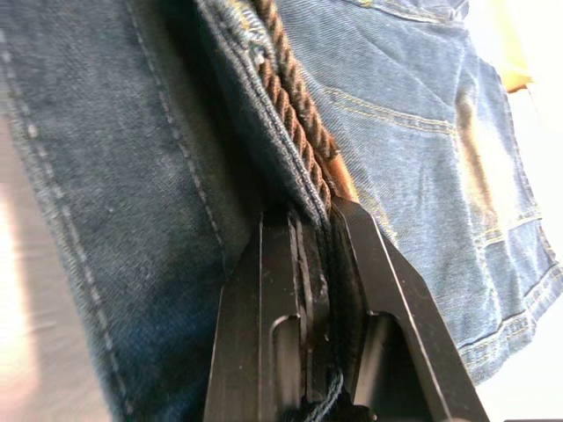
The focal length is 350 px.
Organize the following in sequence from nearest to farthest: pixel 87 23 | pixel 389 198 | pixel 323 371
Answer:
pixel 323 371 < pixel 87 23 < pixel 389 198

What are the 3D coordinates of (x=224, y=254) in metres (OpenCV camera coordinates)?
(-0.015, 0.013, 0.092)

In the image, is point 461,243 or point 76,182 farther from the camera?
point 461,243

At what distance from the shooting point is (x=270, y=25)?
0.085m

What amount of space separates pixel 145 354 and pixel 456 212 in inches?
5.93

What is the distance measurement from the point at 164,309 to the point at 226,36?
62 mm

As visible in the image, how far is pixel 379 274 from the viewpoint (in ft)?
0.205

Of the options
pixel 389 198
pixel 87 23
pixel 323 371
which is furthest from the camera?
pixel 389 198

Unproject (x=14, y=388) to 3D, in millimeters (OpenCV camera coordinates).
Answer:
(-59, 40, 75)

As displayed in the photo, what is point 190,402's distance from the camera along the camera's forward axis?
0.074 metres

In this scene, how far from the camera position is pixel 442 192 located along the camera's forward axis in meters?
0.164

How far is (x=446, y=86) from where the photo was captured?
22.7 cm

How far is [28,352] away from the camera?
0.255 feet

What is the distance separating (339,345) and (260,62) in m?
0.063

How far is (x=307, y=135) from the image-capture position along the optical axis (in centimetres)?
8.5

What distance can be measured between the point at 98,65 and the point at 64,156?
1.08 inches

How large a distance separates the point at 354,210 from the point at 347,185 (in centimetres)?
1.4

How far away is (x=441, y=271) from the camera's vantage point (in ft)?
0.475

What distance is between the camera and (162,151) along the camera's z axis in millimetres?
94

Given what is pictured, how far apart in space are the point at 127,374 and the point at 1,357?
0.031m

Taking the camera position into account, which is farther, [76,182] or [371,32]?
[371,32]

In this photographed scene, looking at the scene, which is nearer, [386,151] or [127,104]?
[127,104]

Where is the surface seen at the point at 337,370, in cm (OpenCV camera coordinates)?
(1.1, 3.3, 6.9)
